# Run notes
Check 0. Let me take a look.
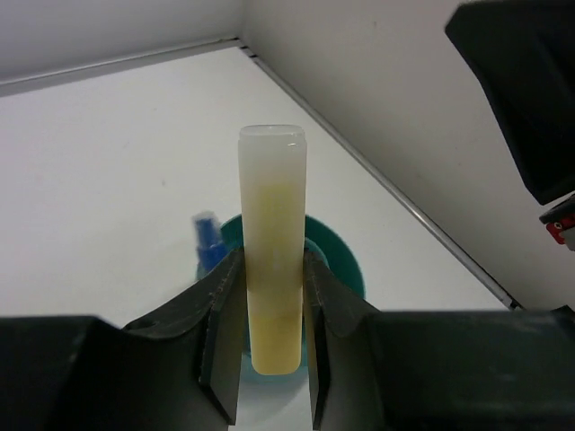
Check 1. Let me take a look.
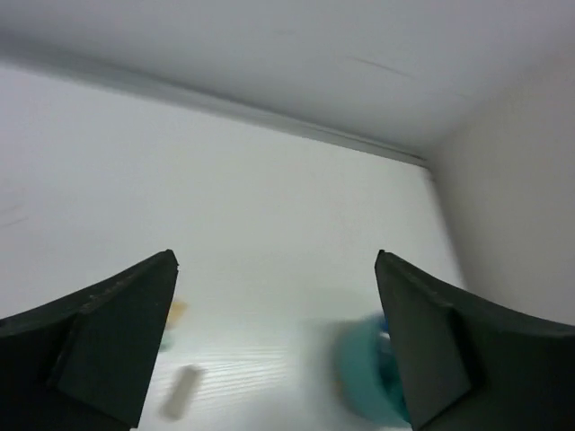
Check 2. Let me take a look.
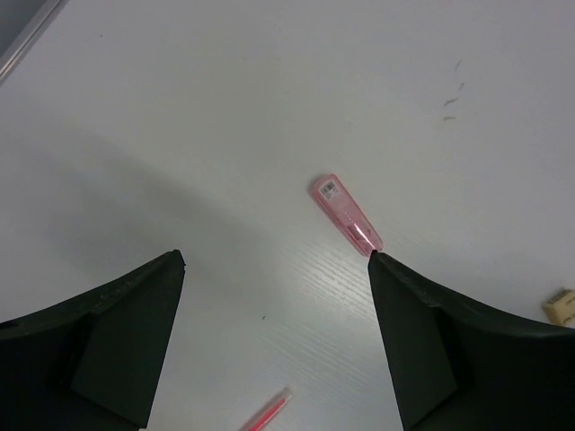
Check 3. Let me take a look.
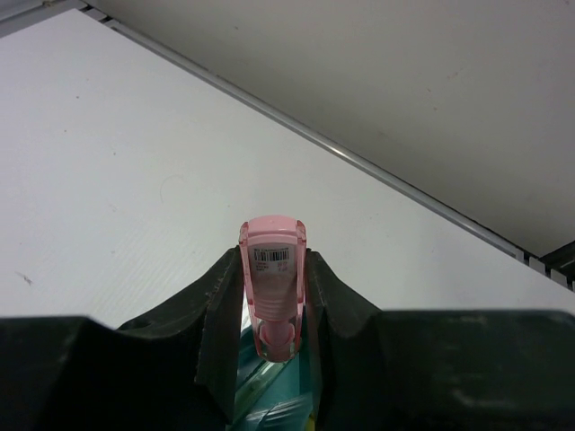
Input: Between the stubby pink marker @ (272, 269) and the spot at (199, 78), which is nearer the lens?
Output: The stubby pink marker @ (272, 269)
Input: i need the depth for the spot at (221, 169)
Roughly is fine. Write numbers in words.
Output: Thirty-five centimetres
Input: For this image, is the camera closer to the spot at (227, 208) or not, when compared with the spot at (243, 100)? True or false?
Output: True
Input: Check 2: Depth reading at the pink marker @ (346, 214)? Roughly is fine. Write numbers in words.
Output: Thirty-one centimetres
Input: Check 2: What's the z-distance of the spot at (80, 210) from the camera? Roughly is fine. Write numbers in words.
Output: Thirty centimetres
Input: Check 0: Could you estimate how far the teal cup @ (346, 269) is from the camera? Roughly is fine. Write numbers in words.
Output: Thirty-four centimetres
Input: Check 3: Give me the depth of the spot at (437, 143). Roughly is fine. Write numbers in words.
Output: Forty-one centimetres
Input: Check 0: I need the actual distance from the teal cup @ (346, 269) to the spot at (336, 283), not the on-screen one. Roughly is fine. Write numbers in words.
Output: Twenty-four centimetres
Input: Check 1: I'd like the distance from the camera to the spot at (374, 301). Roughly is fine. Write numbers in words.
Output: Fifty-eight centimetres
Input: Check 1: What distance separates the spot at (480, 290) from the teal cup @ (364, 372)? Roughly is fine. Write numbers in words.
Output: Forty-four centimetres
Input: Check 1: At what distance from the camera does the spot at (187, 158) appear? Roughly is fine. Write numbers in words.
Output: Fifty-three centimetres
